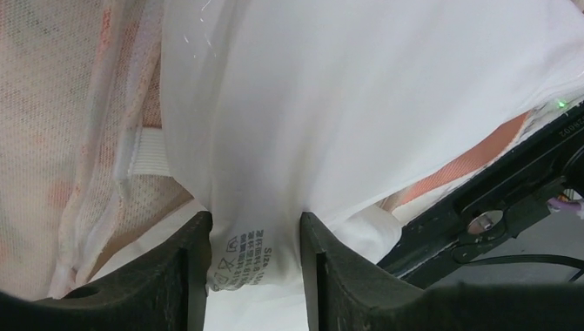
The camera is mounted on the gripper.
- Any idea how far pixel <245, 70> is from pixel <251, 271>, in meters? Digits only.
= 0.077
- camera-to-pixel <527, 86> minus camera-to-pixel <349, 57>, in meters? Digits only.
= 0.033
- Which is closer to the camera if you compare pixel <245, 70> and pixel <31, 154>?
= pixel <245, 70>
